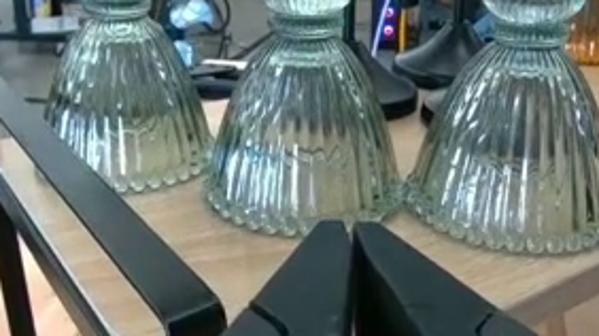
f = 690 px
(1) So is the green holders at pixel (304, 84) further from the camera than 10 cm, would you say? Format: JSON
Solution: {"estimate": true}
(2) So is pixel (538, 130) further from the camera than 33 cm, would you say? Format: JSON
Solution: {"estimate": false}
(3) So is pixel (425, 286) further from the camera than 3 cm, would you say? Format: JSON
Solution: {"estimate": true}
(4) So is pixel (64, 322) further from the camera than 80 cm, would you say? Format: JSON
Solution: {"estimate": false}
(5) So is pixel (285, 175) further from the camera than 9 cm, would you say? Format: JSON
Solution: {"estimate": true}
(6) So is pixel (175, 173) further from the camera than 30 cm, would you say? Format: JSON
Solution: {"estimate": false}
